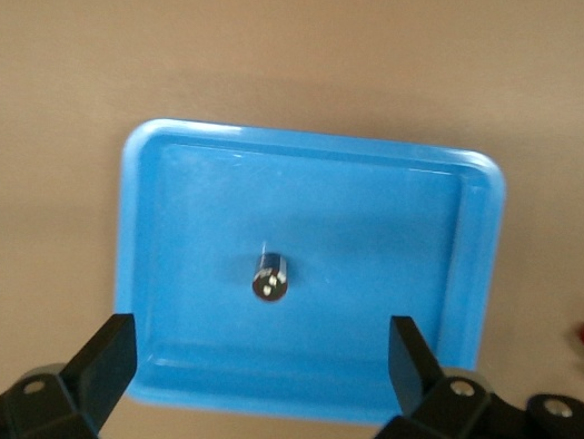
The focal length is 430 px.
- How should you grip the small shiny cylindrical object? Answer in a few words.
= Gently, by its opposite sides
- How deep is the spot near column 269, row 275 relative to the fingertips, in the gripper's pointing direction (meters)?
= 0.195
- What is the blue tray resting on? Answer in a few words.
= A tan, brownish surface
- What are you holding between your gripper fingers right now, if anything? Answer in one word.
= Nothing
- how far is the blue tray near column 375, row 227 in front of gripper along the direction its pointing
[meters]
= 0.245
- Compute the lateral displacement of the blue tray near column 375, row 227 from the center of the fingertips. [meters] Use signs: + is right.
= 0.091
